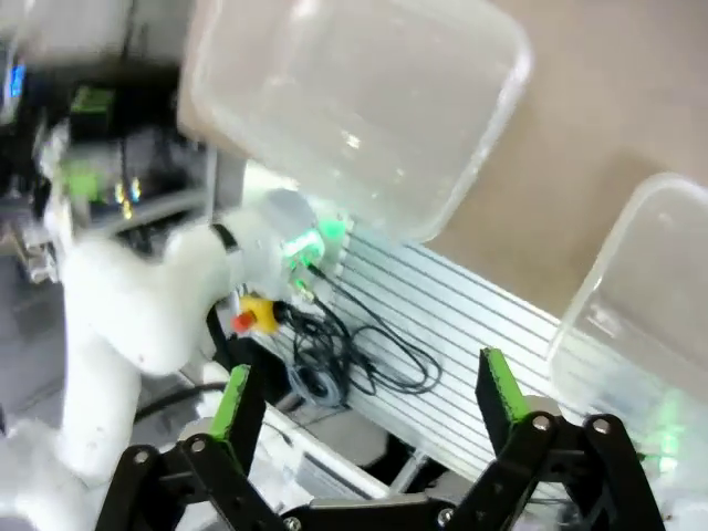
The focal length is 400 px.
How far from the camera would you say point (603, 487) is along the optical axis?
7.2 centimetres

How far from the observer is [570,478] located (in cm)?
8.8

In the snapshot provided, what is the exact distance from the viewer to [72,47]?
162.1 centimetres

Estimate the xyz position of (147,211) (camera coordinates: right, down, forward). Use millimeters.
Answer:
(-1061, -320, 1856)

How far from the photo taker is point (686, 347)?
29.9 cm

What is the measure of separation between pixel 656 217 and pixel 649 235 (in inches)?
0.70

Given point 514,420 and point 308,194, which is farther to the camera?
point 308,194

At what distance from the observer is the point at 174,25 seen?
64.02 inches

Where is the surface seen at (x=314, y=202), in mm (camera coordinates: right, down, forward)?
(-67, -120, 669)

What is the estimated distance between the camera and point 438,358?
658 mm

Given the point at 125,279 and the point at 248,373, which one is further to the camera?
the point at 125,279

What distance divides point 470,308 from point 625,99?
0.389 metres

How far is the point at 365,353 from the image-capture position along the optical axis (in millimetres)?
736

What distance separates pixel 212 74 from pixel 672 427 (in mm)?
702

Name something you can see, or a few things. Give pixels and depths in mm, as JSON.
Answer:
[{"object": "basket", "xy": [487, 145], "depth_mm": 267}]

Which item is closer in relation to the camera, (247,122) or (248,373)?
(248,373)

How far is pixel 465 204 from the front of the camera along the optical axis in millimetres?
391

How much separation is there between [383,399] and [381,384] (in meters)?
0.041
